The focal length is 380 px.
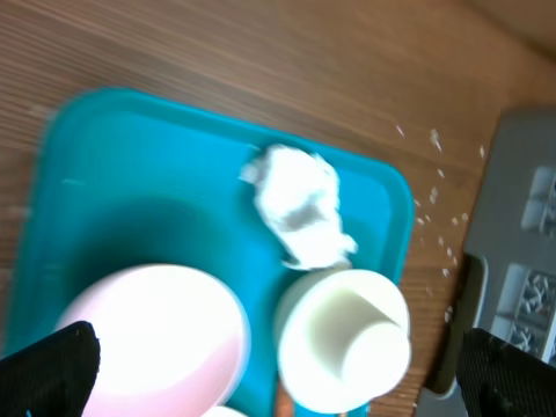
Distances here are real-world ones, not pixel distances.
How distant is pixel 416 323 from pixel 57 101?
0.379 meters

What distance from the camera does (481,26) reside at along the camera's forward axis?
14.88 inches

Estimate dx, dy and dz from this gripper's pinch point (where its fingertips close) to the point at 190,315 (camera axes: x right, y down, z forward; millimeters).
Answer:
(-60, 40, 164)

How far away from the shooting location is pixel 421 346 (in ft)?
1.312

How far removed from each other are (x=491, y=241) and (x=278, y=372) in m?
0.250

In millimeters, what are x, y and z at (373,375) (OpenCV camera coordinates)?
(68, 119, 266)

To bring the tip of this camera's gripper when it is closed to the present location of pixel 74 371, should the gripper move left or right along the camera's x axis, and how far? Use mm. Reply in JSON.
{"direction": "left", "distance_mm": 46}

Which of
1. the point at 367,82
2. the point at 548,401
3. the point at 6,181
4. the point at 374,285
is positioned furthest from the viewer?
the point at 367,82

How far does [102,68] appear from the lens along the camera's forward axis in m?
0.256

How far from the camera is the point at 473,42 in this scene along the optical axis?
1.238ft

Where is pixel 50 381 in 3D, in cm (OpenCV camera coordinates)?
(-4.6, 3.5, 7.6)

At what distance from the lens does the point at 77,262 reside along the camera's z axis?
0.262 metres

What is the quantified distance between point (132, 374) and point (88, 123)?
0.567 ft

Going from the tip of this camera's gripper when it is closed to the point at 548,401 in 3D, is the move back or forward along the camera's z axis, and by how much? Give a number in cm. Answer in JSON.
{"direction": "back", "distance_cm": 3.1}

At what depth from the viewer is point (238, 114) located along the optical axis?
29.6 cm

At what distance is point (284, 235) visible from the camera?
0.899ft

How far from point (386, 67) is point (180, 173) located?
209mm

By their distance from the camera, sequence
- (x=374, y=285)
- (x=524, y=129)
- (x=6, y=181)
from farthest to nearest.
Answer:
(x=524, y=129), (x=374, y=285), (x=6, y=181)

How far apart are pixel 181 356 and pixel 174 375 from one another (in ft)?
0.048

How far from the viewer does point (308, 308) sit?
28.4 centimetres

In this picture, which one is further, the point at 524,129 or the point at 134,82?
the point at 524,129

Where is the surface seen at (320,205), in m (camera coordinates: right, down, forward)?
(0.034, -0.002, 0.303)

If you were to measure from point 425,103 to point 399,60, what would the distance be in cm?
5.0

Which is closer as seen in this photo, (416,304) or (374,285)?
(374,285)

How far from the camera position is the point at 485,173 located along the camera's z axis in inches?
15.88

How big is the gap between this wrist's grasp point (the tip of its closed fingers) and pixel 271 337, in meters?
0.245
